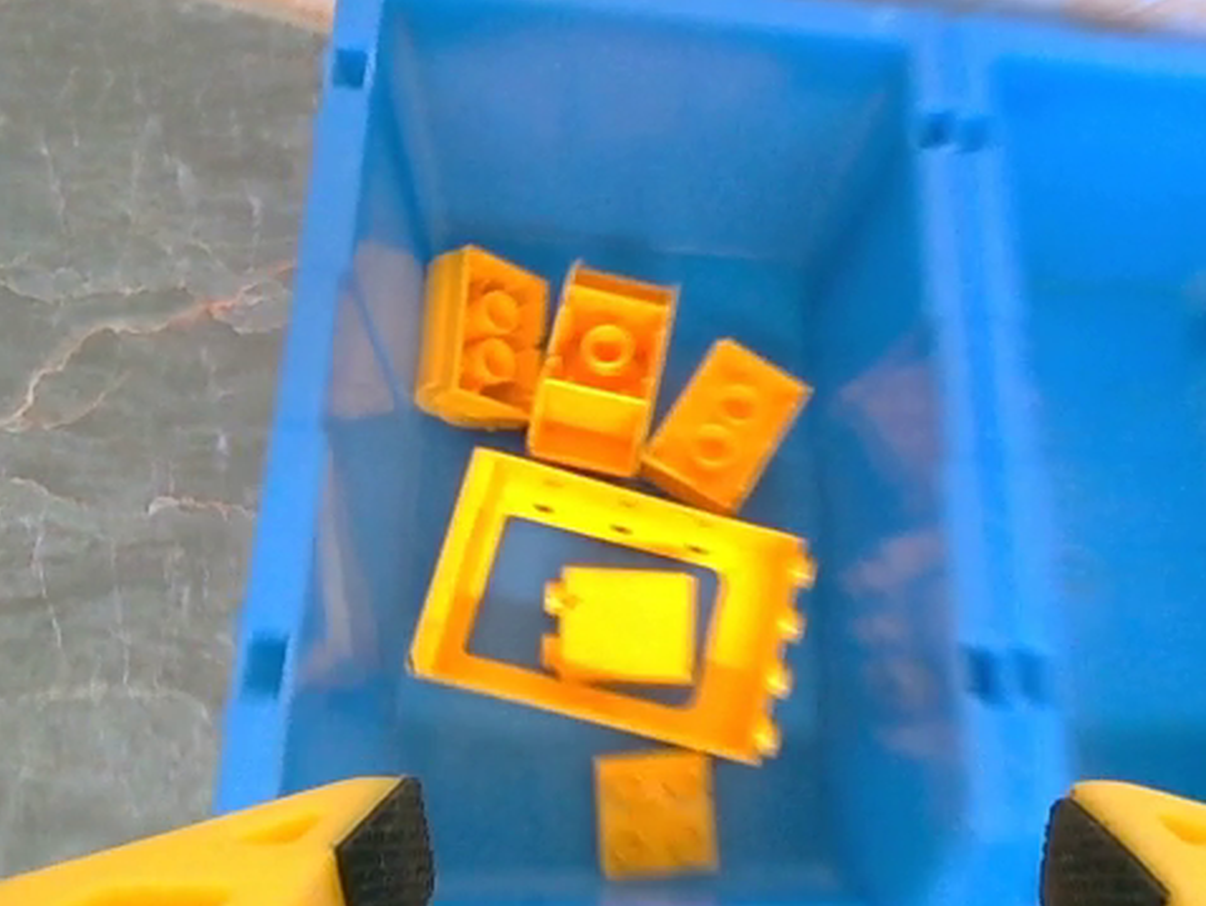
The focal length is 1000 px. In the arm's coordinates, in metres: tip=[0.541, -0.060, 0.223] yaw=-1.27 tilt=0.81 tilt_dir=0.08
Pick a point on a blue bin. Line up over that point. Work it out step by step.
Blue bin: pixel (952, 483)
Where the gripper would land: (596, 810)
Error right in the image: about 0.069 m
Error up in the image: about 0.069 m
Image right, in the arm's axes = (cos(yaw), sin(yaw)) = (cos(-1.27), sin(-1.27)) = (0.296, -0.955)
Image up, in the arm's axes = (-sin(yaw), cos(yaw)) = (0.955, 0.296)
Move = error right * image right + error up * image up = 0.069 * (0.296, -0.955) + 0.069 * (0.955, 0.296) = (0.086, -0.045) m
Target = tip + move = (0.541, -0.060) + (0.086, -0.045) = (0.627, -0.105) m
Length of the move = sqrt(0.086^2 + (-0.045)^2) = 0.097 m
Lined up before the move (within 0.02 m)? 0.097 >= 0.02, so no
